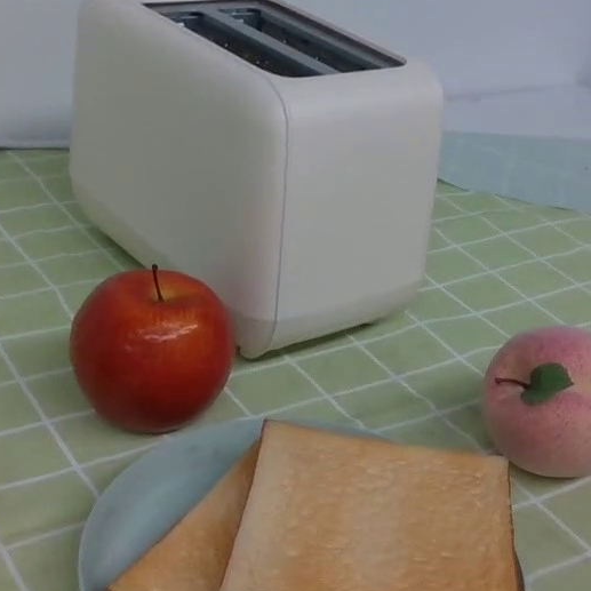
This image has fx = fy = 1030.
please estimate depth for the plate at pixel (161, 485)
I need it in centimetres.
46.8 cm.
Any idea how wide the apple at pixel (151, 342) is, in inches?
3.0 in.
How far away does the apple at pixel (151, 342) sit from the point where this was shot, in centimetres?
47.3 cm.
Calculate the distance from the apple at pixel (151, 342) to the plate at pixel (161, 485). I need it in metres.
0.065 m.
